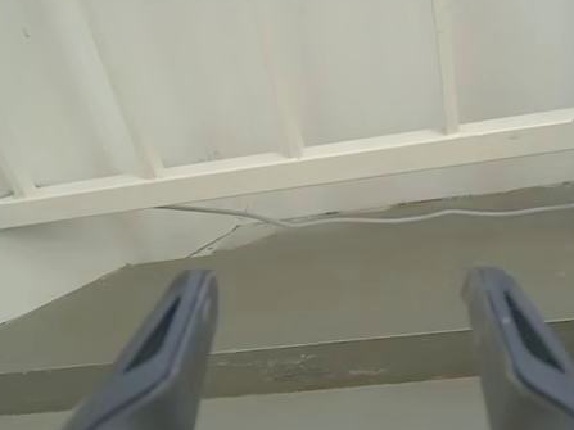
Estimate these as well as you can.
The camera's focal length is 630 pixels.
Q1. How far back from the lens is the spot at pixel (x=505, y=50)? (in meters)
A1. approximately 0.903 meters

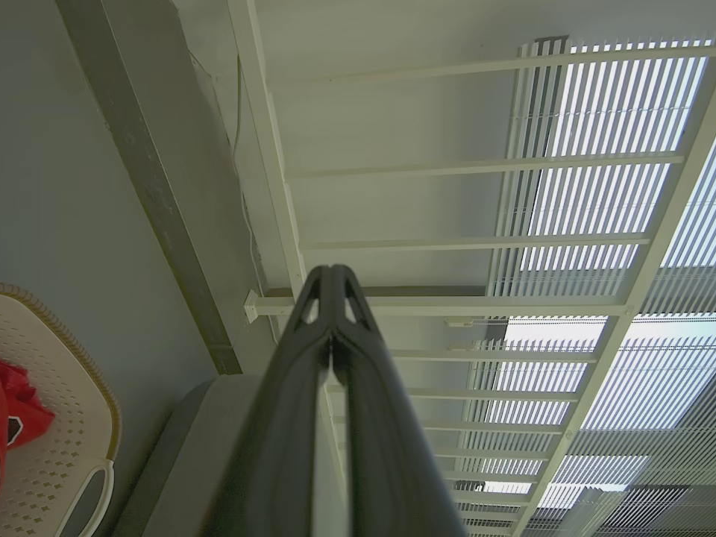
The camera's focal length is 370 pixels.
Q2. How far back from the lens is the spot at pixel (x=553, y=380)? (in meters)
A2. approximately 1.185 meters

